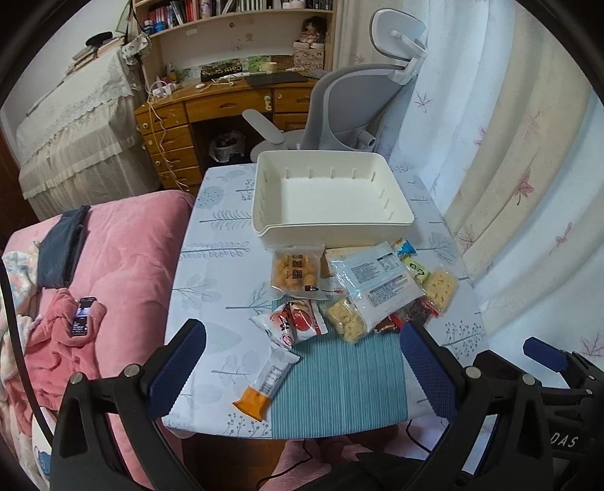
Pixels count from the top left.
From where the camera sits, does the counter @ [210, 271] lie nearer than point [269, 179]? yes
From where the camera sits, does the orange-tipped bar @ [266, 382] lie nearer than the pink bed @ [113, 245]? yes
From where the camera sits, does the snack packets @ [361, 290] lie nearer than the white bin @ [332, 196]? yes
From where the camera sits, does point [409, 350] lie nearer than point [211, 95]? yes
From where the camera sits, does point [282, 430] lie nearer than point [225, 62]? yes
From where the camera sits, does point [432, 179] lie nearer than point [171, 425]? no
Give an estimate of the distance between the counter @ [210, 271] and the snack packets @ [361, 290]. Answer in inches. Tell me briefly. My estimate is 11.4in.
